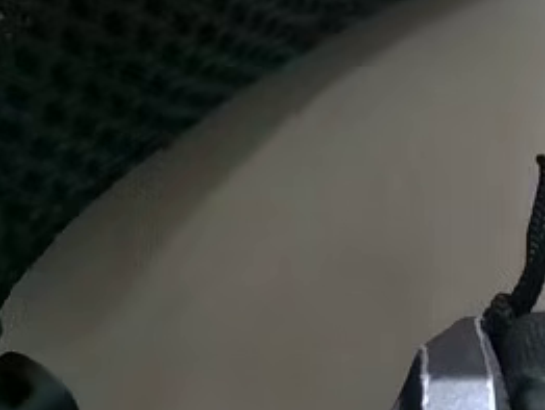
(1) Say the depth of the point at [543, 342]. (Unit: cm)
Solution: 7.4
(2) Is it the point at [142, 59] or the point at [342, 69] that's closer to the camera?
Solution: point at [142, 59]
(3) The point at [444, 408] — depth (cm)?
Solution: 6.8
